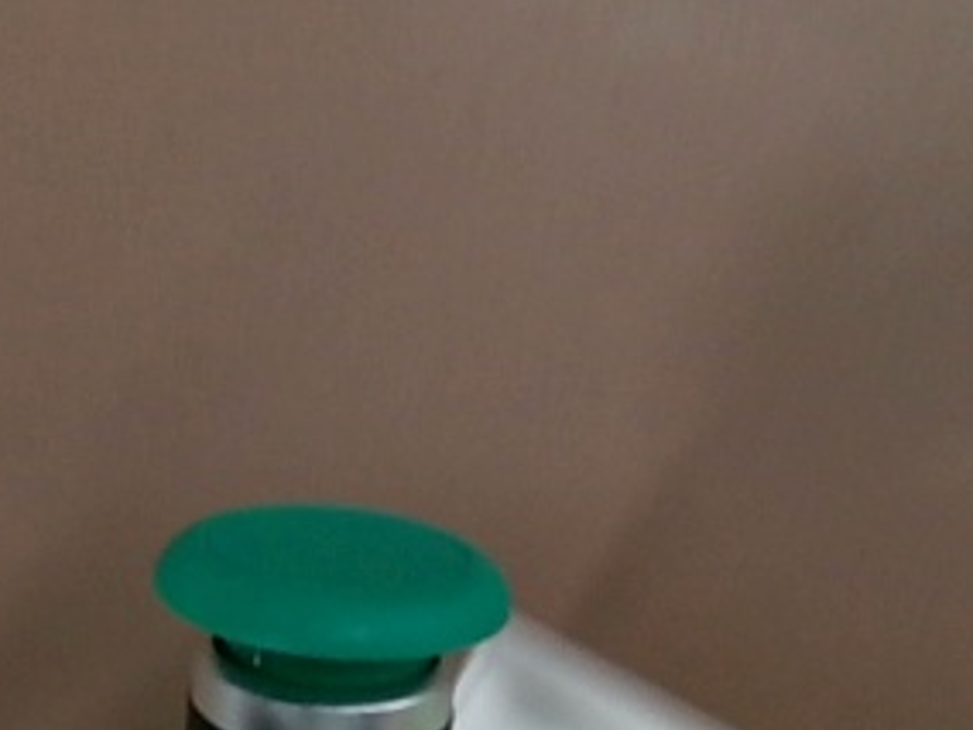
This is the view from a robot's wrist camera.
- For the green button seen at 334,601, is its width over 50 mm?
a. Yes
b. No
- b. No
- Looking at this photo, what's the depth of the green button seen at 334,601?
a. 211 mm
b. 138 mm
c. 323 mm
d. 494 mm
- b. 138 mm
